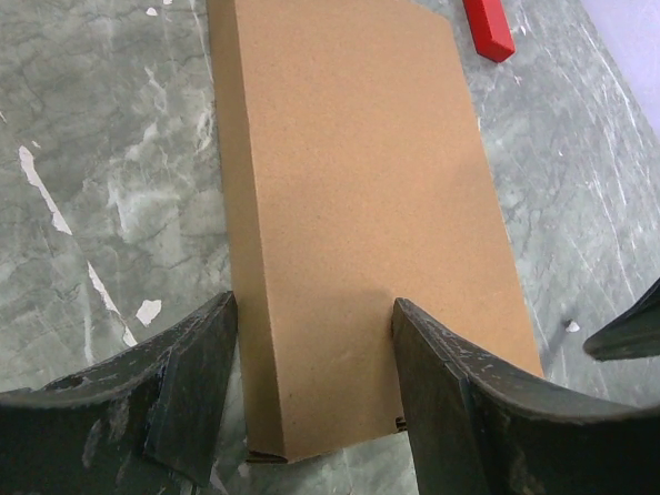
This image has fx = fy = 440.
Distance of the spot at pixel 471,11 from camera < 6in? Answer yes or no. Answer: No.
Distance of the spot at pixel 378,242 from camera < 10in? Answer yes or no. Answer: Yes.
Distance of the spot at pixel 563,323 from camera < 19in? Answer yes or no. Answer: Yes.
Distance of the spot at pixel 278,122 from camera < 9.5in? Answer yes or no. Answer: Yes.
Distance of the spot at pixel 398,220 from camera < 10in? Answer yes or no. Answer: Yes.
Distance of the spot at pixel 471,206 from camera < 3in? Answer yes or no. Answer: No.
